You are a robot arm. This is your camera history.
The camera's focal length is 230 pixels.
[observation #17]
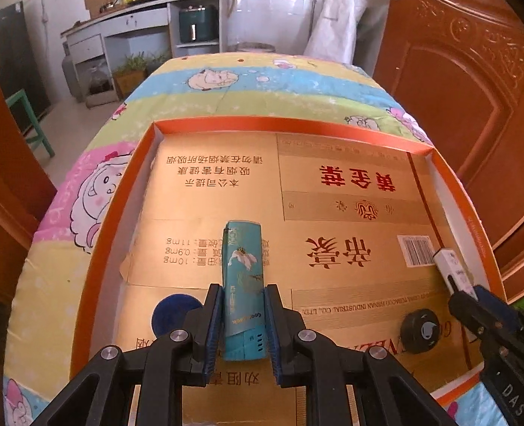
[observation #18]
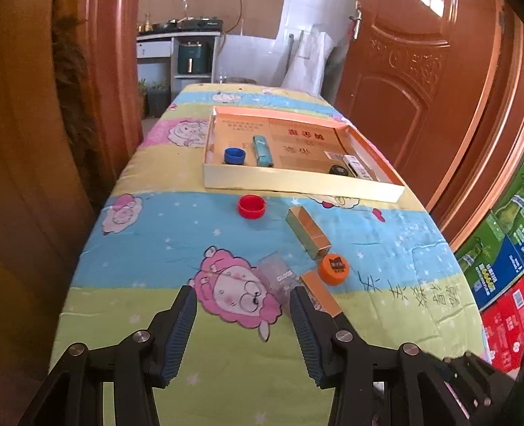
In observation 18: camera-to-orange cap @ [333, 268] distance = 20.4 centimetres
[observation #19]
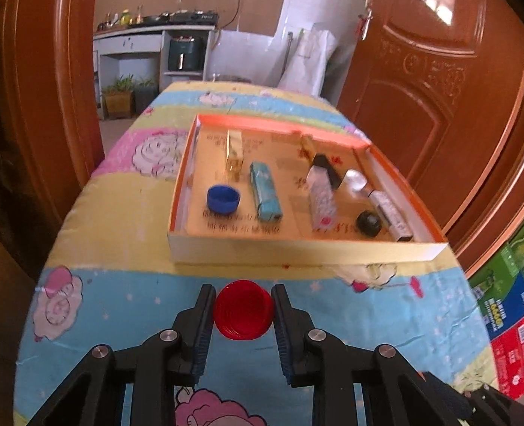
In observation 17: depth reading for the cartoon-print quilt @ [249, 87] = 30.8 centimetres
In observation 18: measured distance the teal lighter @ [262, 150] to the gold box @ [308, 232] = 16.0 centimetres
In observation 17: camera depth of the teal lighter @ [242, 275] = 12.0 centimetres
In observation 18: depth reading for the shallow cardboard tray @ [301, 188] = 29.4 centimetres
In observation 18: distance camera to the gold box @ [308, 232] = 22.7 centimetres
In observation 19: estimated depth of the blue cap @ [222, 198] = 20.9 centimetres
